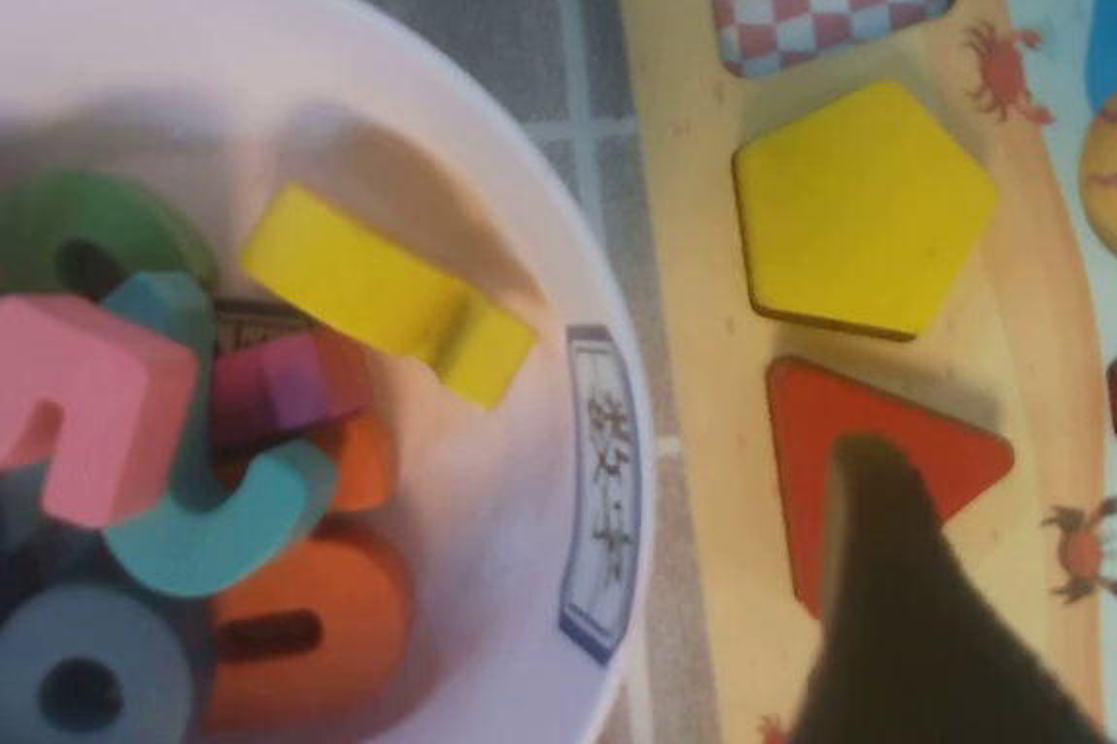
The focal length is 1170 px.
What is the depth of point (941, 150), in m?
0.16
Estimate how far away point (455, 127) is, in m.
0.14
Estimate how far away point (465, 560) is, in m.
0.17
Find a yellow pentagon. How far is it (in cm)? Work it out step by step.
Location: (867, 210)
Edges: (748, 280), (980, 167)
Span in the image = sqrt((980 - 748)^2 + (280 - 167)^2) = 258 px
Physical span: about 3.6 cm
Depth = focal length * physical span / span in the image = 1170 * 3.6 / 258 = 16.3 cm
